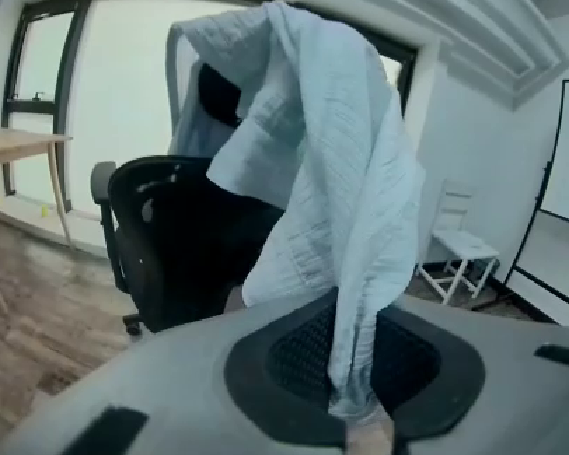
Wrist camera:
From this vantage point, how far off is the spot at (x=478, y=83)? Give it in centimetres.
85.3 cm
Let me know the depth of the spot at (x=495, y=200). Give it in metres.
1.189 m
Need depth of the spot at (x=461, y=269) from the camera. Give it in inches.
41.8 in
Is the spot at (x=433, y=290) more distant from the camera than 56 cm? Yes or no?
Yes
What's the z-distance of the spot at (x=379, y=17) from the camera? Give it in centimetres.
77.1 cm
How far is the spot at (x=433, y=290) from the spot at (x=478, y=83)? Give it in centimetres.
160.1 cm
